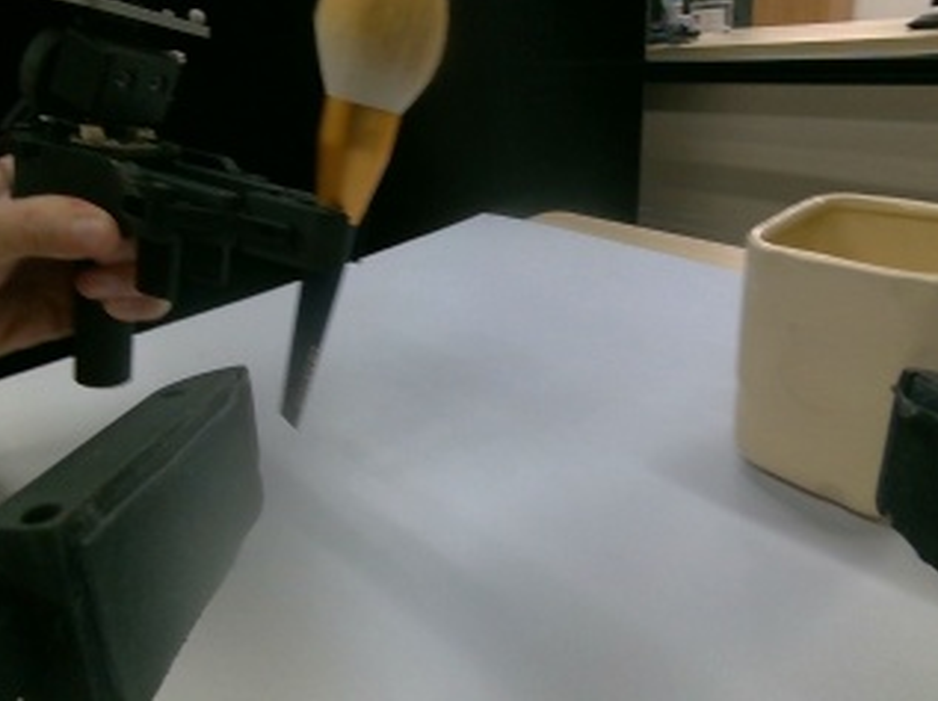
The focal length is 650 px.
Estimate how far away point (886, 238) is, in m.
0.28
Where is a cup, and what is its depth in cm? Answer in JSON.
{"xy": [880, 338], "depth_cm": 22.0}
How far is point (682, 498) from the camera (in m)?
0.28
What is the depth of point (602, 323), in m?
0.44
